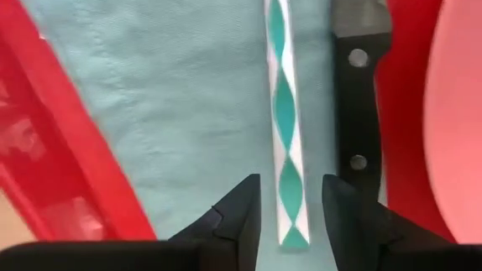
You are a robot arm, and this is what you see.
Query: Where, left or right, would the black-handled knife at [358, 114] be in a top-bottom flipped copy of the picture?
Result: Right
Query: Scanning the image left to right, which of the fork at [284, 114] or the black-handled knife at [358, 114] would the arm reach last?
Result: The black-handled knife
